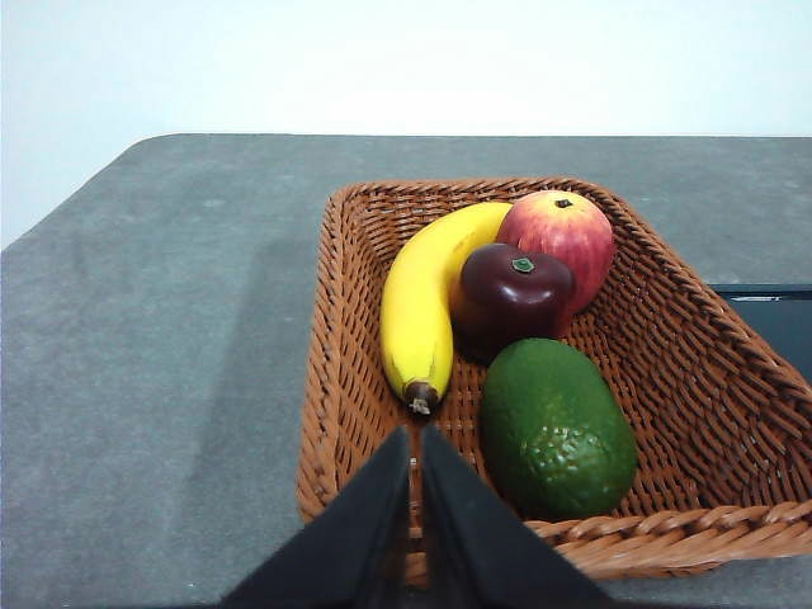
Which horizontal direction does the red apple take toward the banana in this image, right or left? left
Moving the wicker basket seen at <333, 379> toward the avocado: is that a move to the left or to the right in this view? right
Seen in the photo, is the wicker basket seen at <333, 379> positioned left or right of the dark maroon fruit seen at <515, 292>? left
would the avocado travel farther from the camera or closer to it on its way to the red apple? farther
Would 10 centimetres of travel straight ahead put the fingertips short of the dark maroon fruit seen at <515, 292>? yep
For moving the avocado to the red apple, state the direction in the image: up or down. up
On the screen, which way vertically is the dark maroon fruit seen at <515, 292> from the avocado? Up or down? up
